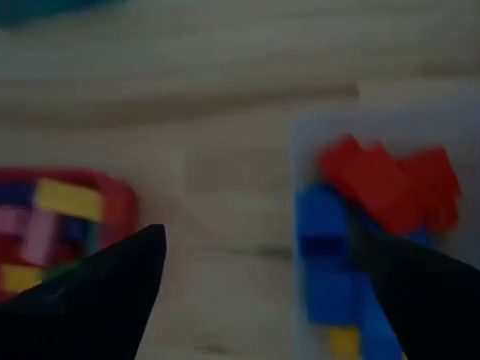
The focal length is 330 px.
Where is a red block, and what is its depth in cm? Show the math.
Pixel: (335, 158)
Edge pixels: (335, 188), (342, 138)
Size in the image = √((342 − 335)² + (188 − 138)²) = 50 px
Physical size ≈ 3.9 cm
Distance from the camera = focal length × physical size / size in the image = 330 × 3.9 / 50 = 25.7 cm
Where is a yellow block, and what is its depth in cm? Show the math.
Pixel: (72, 200)
Edge pixels: (66, 214), (72, 185)
Size in the image = √((72 − 66)² + (214 − 185)²) = 30 px
Physical size ≈ 2.5 cm
Distance from the camera = focal length × physical size / size in the image = 330 × 2.5 / 30 = 27.5 cm
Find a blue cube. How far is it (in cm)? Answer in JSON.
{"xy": [321, 226], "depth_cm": 21.9}
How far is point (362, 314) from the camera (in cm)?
21.0
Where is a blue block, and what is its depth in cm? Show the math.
Pixel: (330, 298)
Edge pixels: (330, 272), (330, 325)
Size in the image = 325 − 272 = 53 px
Physical size ≈ 3.8 cm
Distance from the camera = focal length × physical size / size in the image = 330 × 3.8 / 53 = 23.7 cm
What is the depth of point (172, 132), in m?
0.303
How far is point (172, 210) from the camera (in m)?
0.299
